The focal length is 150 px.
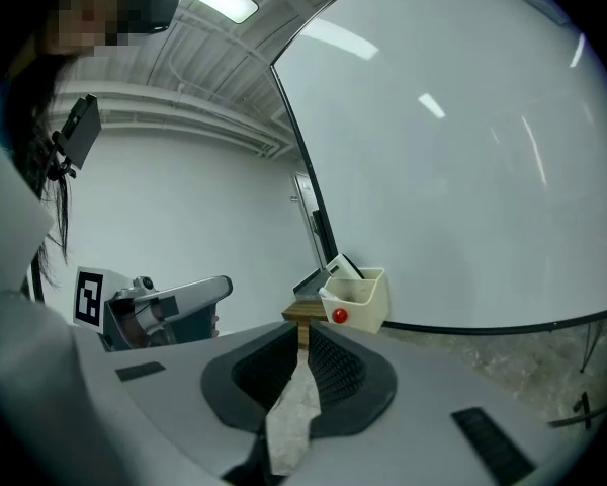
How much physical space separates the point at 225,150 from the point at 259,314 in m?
2.19

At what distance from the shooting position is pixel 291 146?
7.699 ft

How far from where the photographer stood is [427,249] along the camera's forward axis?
0.799 ft

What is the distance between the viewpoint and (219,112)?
117.1cm

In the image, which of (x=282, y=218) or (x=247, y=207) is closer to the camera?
(x=247, y=207)

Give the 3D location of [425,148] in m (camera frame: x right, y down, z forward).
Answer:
(0.212, -0.165, 0.201)

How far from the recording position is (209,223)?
1.47 meters

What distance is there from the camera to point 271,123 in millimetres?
1863

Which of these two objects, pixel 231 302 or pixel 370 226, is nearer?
pixel 370 226

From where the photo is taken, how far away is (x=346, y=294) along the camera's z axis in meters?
0.34

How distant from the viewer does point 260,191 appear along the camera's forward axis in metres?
2.18

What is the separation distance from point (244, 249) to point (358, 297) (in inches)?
64.89

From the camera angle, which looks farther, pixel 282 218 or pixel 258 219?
pixel 282 218

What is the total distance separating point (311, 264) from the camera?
2.81 metres

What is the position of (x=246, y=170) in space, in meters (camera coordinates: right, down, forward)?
(-0.825, -1.050, 2.029)

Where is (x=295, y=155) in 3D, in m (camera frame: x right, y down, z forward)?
(-0.157, -1.831, 2.956)

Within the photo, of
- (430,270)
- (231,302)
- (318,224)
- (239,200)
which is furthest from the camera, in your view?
(239,200)

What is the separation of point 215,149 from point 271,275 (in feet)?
6.04

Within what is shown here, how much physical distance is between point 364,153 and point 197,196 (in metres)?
1.70

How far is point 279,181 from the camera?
2610 mm

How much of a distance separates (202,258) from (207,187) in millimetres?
801

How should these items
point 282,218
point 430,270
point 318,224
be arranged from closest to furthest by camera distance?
1. point 430,270
2. point 318,224
3. point 282,218

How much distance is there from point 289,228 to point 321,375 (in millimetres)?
2499
